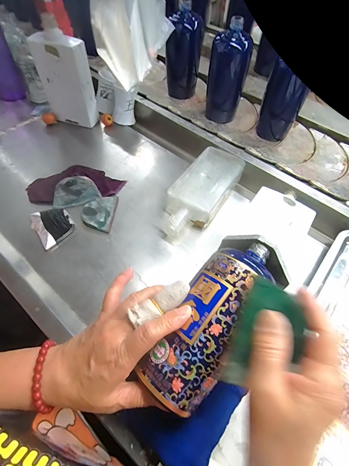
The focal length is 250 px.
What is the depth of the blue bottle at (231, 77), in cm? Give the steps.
Edges: (238, 16), (220, 124)
True span ≈ 24.5 cm
Span in the image = √((238 − 220)² + (124 − 16)²) = 109 px
Depth = focal length × true span / span in the image = 250 × 24.5 / 109 = 56.2 cm
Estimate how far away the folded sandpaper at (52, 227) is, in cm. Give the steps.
Edges: (31, 213), (52, 248)
True span ≈ 7.1 cm
Span in the image = √((52 − 31)² + (248 − 213)²) = 41 px
Depth = focal length × true span / span in the image = 250 × 7.1 / 41 = 43.3 cm
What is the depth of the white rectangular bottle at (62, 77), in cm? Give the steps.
Edges: (53, 27), (89, 128)
True span ≈ 24.3 cm
Span in the image = √((89 − 53)² + (128 − 27)²) = 107 px
Depth = focal length × true span / span in the image = 250 × 24.3 / 107 = 56.8 cm
